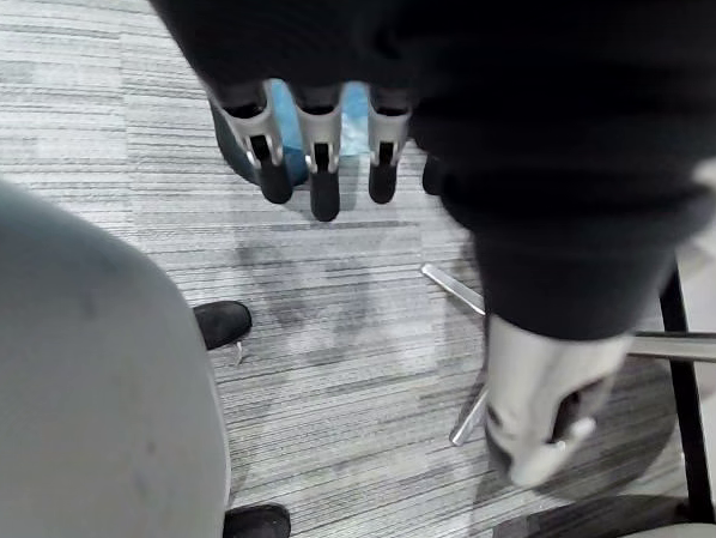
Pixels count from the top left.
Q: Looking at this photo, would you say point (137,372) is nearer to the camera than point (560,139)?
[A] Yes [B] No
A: B
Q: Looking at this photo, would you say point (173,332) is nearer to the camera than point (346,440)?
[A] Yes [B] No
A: A
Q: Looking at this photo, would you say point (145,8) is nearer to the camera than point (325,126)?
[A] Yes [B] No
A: B
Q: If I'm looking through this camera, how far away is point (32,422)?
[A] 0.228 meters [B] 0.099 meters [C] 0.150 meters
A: B
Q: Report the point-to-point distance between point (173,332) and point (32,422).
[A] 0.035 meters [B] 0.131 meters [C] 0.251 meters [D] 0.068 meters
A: D
